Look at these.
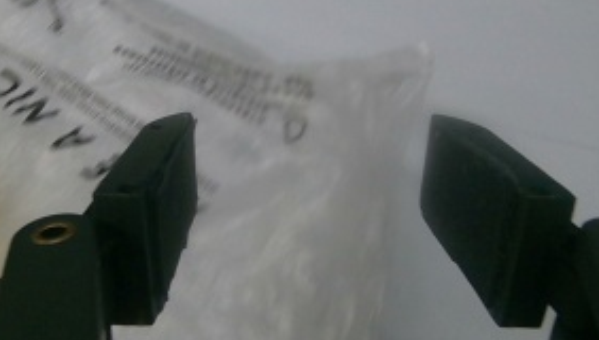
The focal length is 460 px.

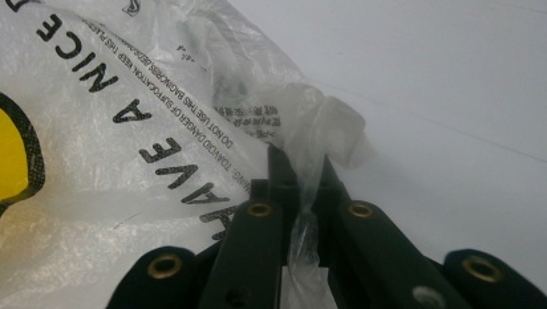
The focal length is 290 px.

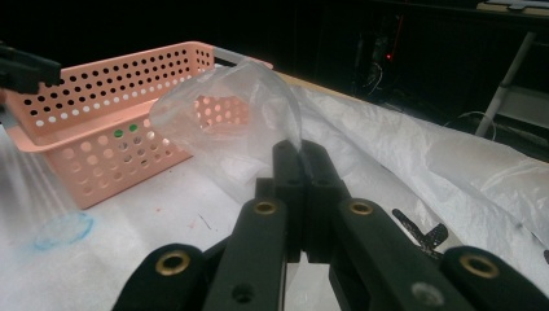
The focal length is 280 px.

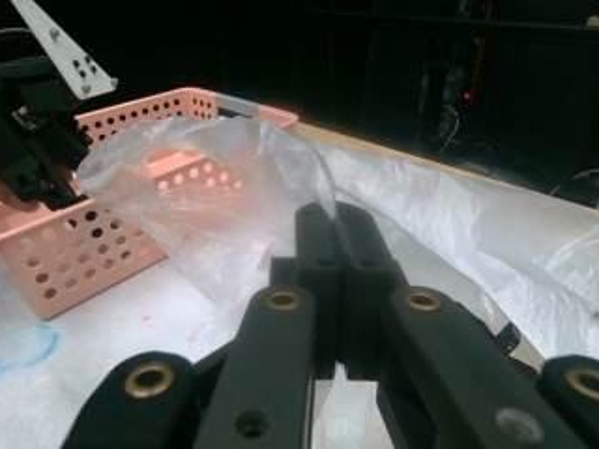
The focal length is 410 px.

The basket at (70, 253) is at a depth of 0.29 m.
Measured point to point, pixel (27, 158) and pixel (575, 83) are 1.71 m apart.
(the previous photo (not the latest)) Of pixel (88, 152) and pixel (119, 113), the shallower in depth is pixel (88, 152).
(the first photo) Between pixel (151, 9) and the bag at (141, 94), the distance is 0.06 m.
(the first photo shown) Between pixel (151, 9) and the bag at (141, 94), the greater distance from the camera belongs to pixel (151, 9).
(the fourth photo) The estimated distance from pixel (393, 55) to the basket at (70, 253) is 1.46 m.
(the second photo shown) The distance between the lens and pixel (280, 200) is 0.08 m.
